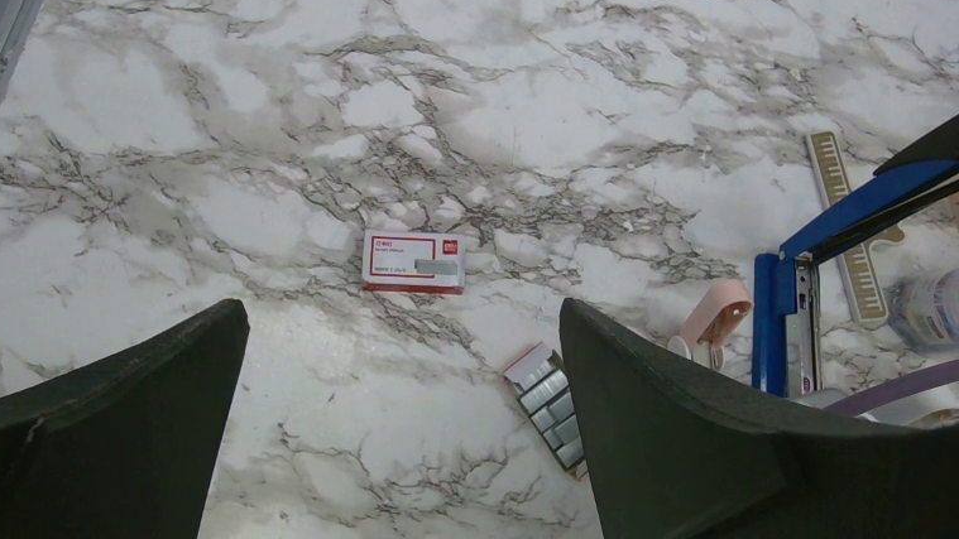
**Question:** Are your fingers closer to the red-and-white box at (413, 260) or the blue stapler?
**Answer:** The red-and-white box.

